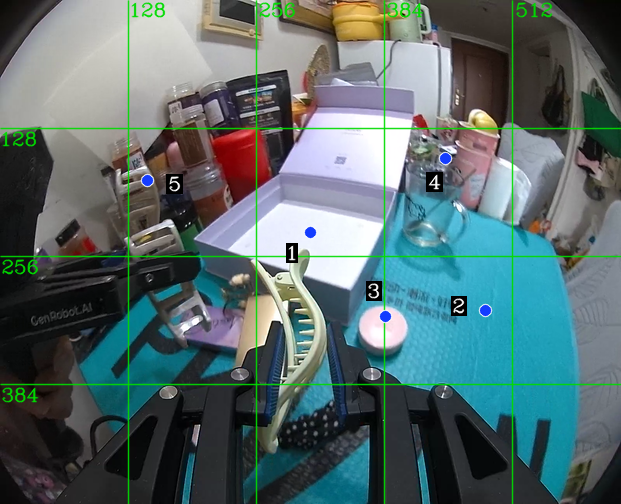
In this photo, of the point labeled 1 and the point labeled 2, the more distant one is the point labeled 1.
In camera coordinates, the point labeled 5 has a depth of 12.8 centimetres.
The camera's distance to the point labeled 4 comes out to 51.8 centimetres.
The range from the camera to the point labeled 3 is 22.8 centimetres.
